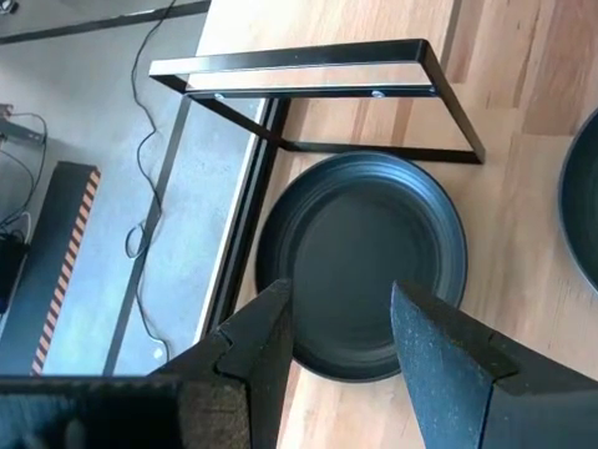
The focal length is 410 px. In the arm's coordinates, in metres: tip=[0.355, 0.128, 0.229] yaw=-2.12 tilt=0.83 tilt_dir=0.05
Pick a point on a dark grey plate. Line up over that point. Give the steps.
Dark grey plate: pixel (363, 231)
Where the gripper would land: (493, 332)
Gap right in the image ~ -0.097 m
Gap up in the image ~ 0.093 m
Image right, in the arm's axes = (cos(yaw), sin(yaw)) = (cos(-2.12), sin(-2.12)) = (-0.522, -0.853)
Image up, in the arm's axes = (-sin(yaw), cos(yaw)) = (0.853, -0.522)
Move = gap right * image right + gap up * image up = -0.097 * (-0.522, -0.853) + 0.093 * (0.853, -0.522) = (0.130, 0.034) m
Goal = tip + move = (0.355, 0.128) + (0.130, 0.034) = (0.485, 0.162) m
Length of the move = sqrt(0.130**2 + 0.034**2) = 0.134 m
Already lined up (within 0.02 m)? 0.134 >= 0.02, so no
